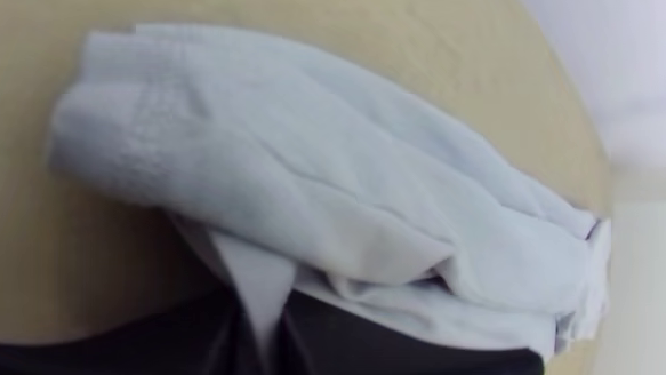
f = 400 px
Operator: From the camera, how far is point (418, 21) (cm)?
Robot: 20.3 centimetres
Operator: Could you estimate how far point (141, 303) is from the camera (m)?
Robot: 0.099 metres
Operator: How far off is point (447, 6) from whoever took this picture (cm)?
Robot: 23.1 centimetres
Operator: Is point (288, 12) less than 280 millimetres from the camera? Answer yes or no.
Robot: Yes
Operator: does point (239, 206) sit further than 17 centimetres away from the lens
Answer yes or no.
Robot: No
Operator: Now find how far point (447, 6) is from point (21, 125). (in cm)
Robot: 24.1 centimetres
